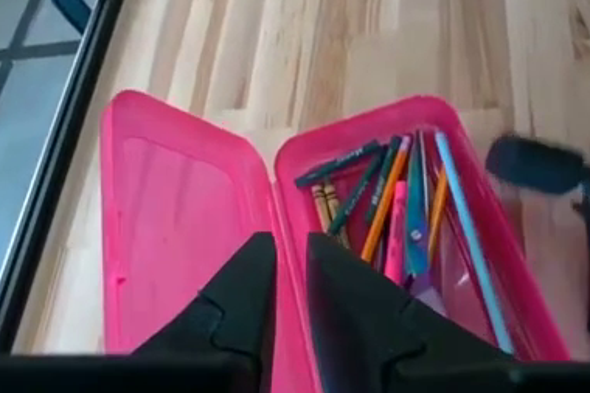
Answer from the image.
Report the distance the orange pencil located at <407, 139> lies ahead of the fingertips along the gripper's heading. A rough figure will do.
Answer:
Looks like 0.29m.
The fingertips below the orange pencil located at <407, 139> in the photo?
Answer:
Yes.
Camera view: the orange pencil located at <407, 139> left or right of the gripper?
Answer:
For the orange pencil located at <407, 139>, it's right.
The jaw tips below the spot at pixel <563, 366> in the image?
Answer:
No.
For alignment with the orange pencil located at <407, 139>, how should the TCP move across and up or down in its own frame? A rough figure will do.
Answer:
It's 0.11m to the right and 0.06m down in the gripper's frame.
